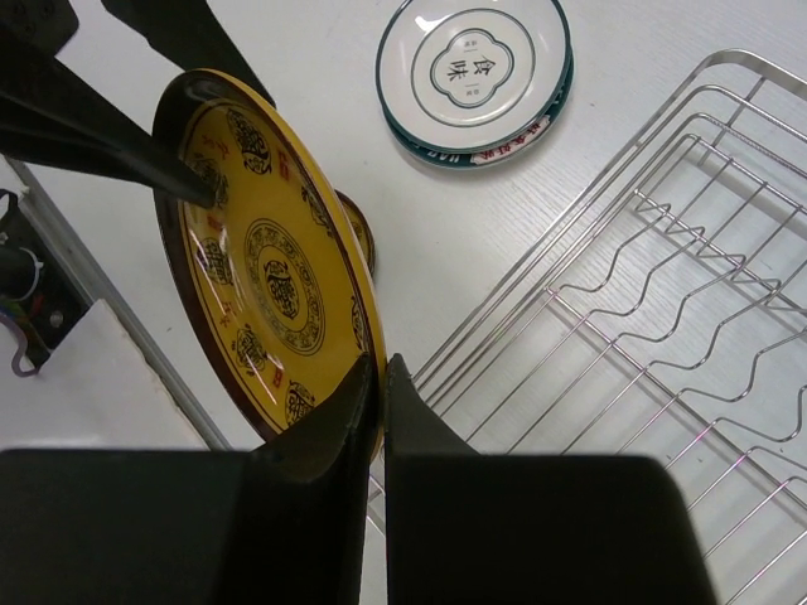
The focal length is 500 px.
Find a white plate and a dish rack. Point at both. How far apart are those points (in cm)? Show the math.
White plate: at (469, 69), depth ≈ 46.7 cm
Dish rack: at (643, 333), depth ≈ 41.2 cm
Gap in the image plane ≈ 28.4 cm
Depth gap = 46.7 - 41.2 = 5.5 cm
Distance = √(gap in the image plane² + depth gap²) = √(28.4² + 5.5²) = 28.9 cm
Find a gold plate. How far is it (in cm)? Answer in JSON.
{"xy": [267, 265], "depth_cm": 19.6}
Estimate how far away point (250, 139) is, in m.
0.166
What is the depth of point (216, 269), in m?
0.225
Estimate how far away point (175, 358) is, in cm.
54.4
